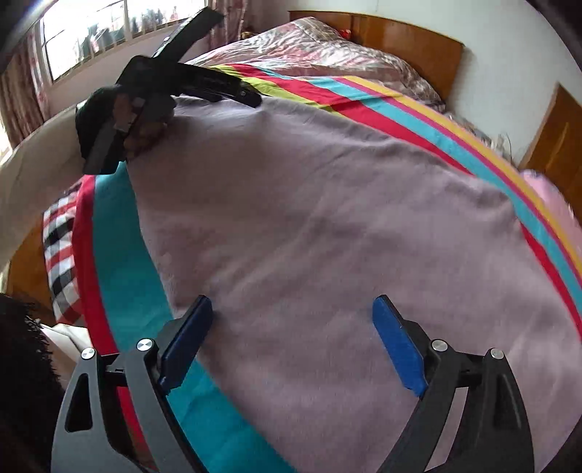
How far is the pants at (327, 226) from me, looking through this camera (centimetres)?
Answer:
14.5 centimetres.
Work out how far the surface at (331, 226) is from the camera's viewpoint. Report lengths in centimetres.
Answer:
14.5 centimetres.
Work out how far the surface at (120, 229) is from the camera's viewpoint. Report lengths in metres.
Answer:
0.153 metres.
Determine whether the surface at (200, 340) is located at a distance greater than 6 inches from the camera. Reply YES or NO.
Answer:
NO.
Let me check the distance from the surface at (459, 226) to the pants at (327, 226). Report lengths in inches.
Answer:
4.5 inches.
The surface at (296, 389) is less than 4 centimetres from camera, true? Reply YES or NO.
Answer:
NO.
